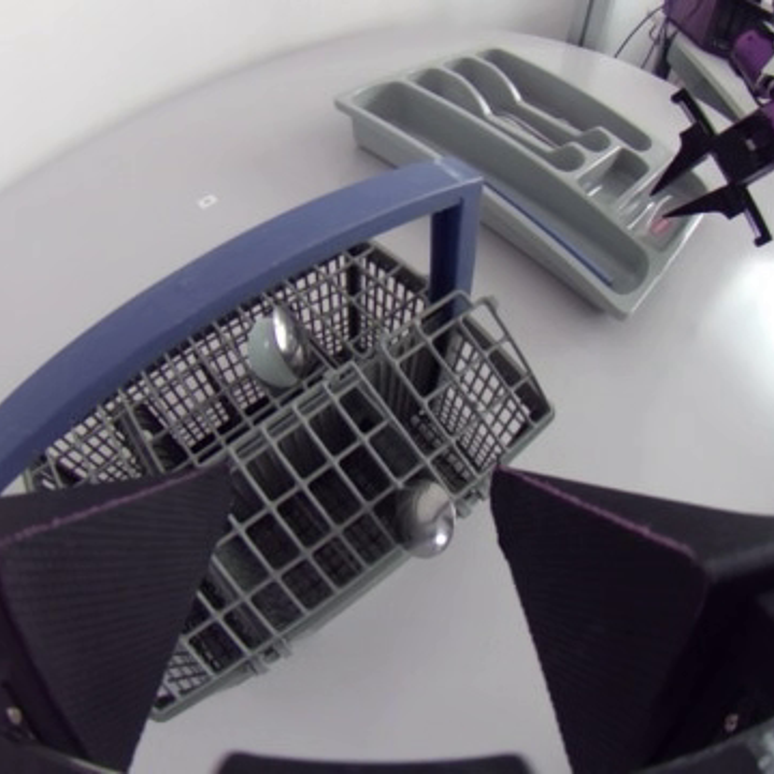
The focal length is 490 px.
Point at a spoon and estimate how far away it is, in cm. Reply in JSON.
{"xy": [426, 512], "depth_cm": 16.2}
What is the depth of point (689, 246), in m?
0.439
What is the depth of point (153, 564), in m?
0.070
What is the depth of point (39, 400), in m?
0.100
